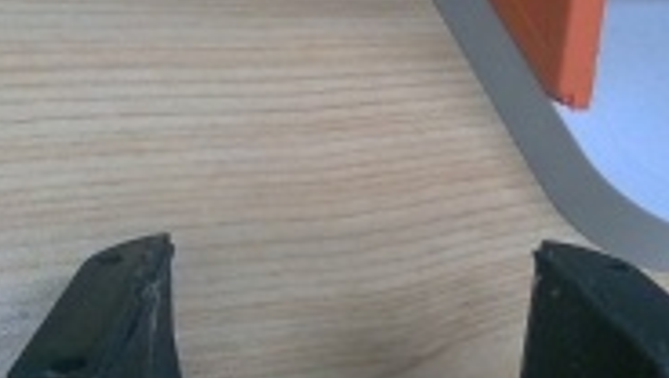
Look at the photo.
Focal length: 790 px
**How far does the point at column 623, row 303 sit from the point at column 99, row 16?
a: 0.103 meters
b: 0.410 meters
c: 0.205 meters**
a

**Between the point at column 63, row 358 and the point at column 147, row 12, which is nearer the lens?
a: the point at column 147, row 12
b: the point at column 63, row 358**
b

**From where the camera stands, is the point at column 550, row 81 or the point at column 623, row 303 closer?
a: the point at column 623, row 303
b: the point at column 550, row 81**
a

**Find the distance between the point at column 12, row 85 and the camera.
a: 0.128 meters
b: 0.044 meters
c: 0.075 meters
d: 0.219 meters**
a

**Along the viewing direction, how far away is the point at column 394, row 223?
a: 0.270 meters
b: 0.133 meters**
b

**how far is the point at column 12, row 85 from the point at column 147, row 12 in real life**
0.030 meters

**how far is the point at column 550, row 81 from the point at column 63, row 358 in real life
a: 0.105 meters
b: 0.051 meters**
a

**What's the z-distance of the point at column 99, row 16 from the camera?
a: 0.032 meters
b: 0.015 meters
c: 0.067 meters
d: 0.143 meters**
d

